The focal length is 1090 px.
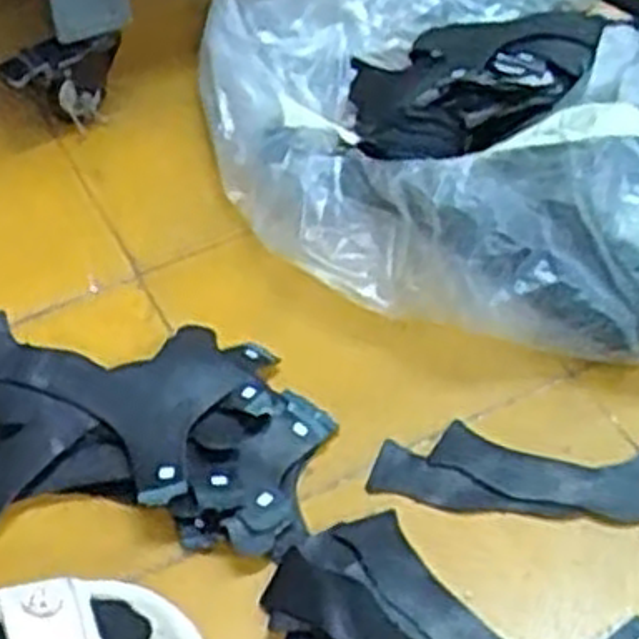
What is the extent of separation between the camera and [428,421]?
2.035 ft

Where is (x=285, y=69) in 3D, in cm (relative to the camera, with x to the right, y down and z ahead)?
(-2.3, -16.7, 73.8)

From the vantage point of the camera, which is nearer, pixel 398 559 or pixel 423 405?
pixel 398 559

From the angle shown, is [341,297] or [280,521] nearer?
[280,521]

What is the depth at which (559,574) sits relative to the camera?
0.553 meters

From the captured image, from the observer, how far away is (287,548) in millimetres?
574

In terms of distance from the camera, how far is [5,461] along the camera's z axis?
59.4 centimetres

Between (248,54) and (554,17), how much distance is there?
200 millimetres

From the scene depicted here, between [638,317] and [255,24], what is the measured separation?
346 mm

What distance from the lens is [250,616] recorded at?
550mm

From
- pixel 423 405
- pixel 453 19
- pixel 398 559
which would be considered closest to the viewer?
pixel 398 559

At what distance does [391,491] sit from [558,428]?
0.335 ft

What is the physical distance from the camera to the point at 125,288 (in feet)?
2.269

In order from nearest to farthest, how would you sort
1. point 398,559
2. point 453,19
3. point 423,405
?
point 398,559
point 423,405
point 453,19

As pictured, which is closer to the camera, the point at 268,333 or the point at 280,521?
the point at 280,521

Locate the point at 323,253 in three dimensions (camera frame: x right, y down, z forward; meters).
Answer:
(0.002, -0.039, 0.654)

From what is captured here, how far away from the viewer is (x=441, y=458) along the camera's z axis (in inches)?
23.86

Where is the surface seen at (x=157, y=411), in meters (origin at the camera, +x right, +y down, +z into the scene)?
(-0.090, 0.051, 0.598)

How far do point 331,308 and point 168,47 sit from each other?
0.294 m

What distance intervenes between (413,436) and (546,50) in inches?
10.42

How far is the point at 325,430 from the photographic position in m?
0.617

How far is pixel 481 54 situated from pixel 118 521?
367 mm

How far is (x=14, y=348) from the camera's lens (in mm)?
626
